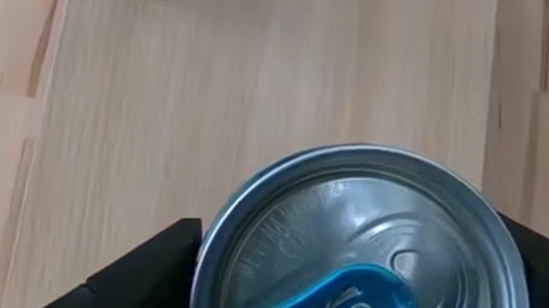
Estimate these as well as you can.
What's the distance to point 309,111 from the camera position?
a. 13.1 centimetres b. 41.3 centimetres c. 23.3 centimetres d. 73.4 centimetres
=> c
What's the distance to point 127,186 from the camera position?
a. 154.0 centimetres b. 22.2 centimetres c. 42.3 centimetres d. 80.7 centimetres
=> b
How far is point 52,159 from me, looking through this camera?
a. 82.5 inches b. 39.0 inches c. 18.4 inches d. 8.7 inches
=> d
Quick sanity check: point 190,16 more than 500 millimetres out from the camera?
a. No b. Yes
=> a
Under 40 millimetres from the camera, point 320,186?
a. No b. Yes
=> a
